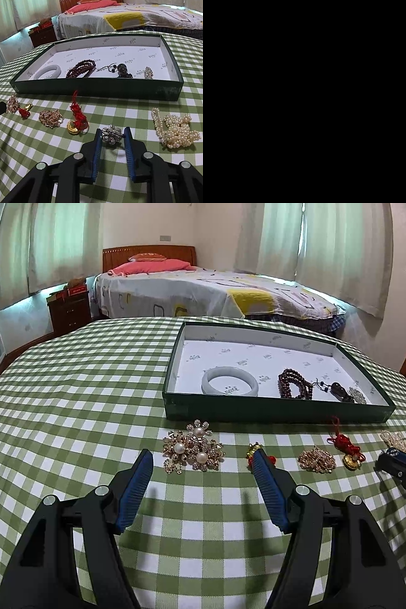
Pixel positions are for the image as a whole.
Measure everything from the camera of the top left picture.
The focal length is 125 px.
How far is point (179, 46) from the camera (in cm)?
29.5
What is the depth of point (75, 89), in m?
0.182
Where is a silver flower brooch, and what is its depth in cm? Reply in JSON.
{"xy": [111, 134], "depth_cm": 12.2}
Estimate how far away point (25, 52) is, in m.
1.925
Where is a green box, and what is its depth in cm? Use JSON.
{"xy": [95, 86], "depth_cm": 16.9}
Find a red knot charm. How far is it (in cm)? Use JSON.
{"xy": [77, 118], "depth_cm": 15.0}
